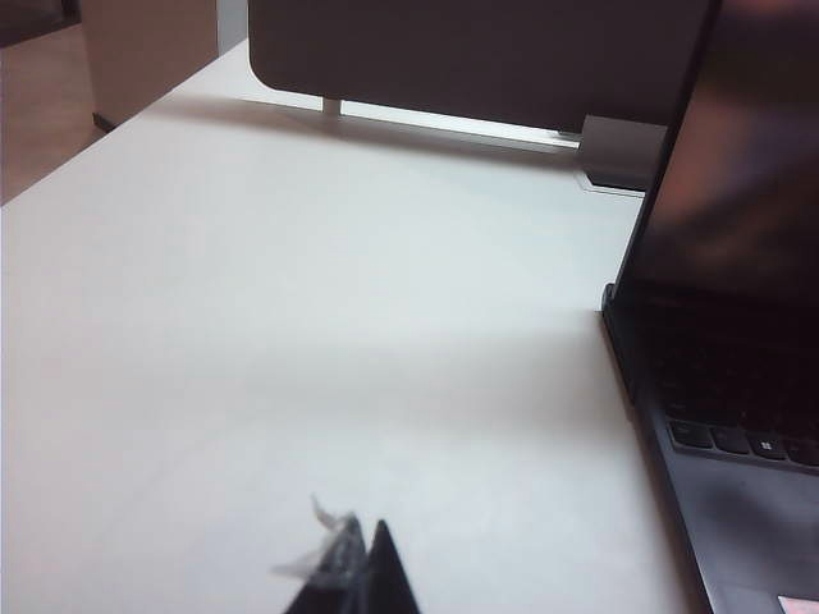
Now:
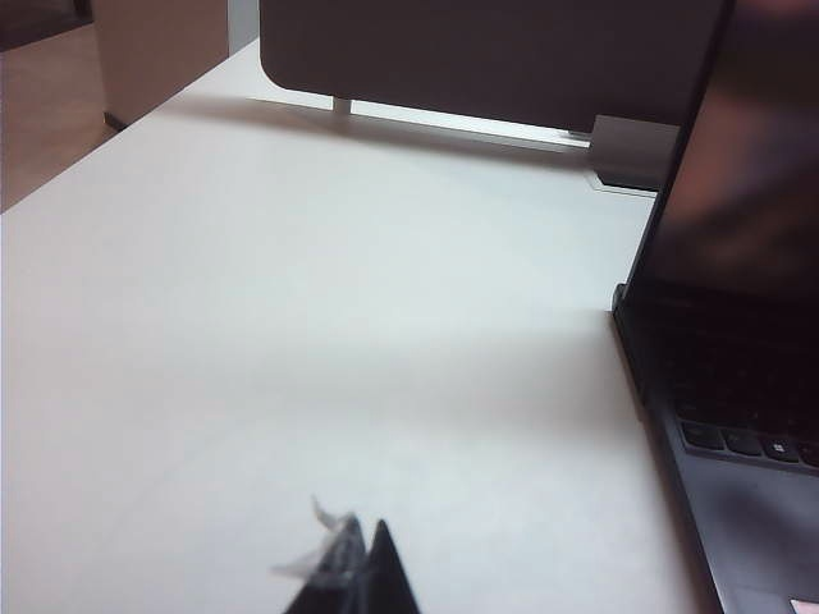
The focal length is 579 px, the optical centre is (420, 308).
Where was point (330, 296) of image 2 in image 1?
[321, 297]
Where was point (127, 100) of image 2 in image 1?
[116, 100]
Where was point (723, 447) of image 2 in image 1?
[712, 445]
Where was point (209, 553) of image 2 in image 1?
[198, 557]
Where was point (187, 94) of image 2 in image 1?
[176, 94]
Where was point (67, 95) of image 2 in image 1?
[55, 95]
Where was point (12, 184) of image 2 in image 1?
[0, 186]
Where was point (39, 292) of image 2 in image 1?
[26, 295]
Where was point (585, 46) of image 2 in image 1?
[574, 47]
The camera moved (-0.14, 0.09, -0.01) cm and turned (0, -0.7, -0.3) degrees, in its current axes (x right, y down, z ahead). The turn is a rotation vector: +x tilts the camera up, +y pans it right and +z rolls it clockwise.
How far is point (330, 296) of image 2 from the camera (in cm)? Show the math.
Same point in image 1: (321, 297)
Lens distortion: small
With the camera's turn undone = (321, 297) rotated by (0, 0.7, 0.3) degrees = (328, 297)
Parallax in x = 328 − 330 = -2 px, too small to triangulate
Depth ≈ 40.0 cm
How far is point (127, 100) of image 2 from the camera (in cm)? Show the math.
Same point in image 1: (116, 100)
Lens distortion: small
With the camera's turn undone = (116, 100) rotated by (0, 0.7, 0.3) degrees = (126, 100)
Parallax in x = 126 − 127 = -1 px, too small to triangulate
Depth ≈ 287.0 cm
